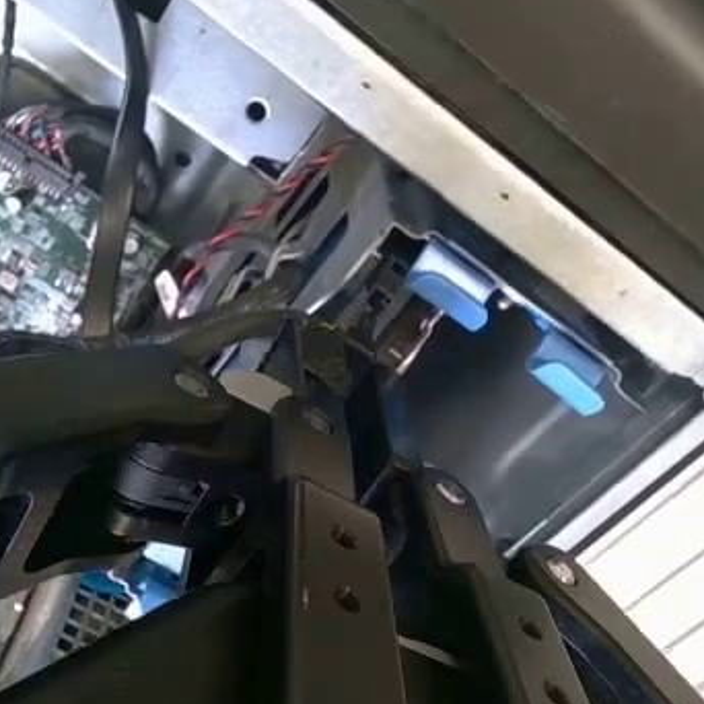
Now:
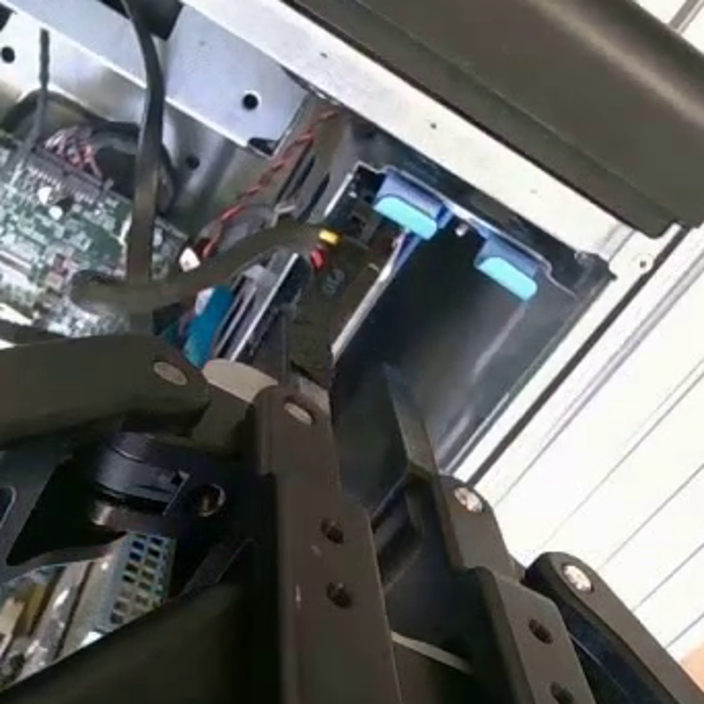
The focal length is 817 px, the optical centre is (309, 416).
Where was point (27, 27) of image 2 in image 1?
out of view
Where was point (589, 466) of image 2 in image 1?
hidden
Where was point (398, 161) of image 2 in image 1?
[443, 225]
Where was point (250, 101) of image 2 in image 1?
[256, 111]
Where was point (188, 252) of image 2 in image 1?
[166, 273]
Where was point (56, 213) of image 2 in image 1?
[14, 204]
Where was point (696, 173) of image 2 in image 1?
out of view
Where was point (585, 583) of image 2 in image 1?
on the gripper
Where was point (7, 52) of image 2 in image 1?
out of view
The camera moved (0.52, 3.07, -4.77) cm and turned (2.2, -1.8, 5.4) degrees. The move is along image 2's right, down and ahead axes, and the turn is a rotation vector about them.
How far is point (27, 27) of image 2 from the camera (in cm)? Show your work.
In image 1: out of view, so can't triangulate
Estimated depth: about 31.3 cm
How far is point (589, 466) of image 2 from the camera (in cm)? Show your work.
In image 1: hidden, so can't triangulate
Estimated depth: about 43.0 cm
